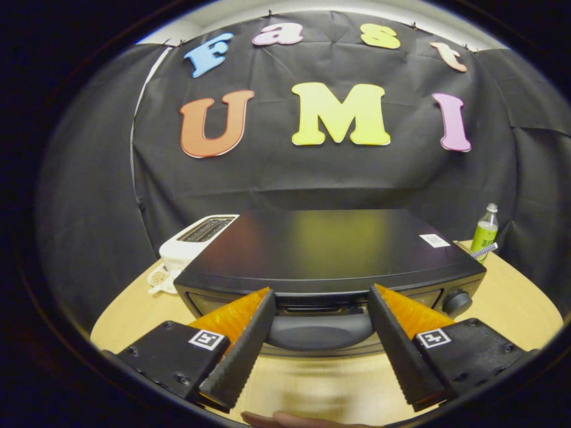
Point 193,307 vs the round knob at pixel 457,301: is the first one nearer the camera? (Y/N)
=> N
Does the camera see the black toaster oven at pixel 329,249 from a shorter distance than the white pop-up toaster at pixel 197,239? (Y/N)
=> Y
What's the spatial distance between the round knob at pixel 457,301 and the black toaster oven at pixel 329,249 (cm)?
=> about 16.1cm
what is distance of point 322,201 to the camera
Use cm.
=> about 68.0cm
